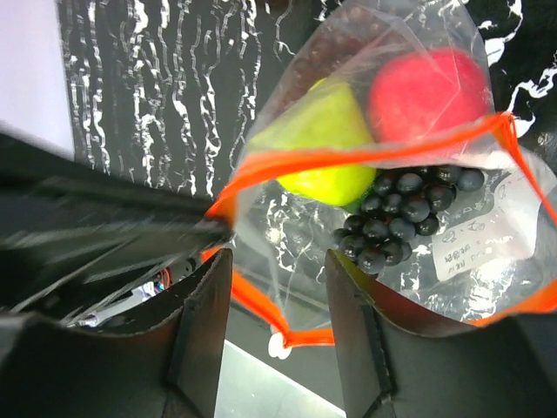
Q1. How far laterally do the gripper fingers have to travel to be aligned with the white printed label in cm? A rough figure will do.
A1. right 19

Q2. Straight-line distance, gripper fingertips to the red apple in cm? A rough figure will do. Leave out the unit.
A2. 15

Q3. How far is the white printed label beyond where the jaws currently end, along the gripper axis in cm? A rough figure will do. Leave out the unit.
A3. 9

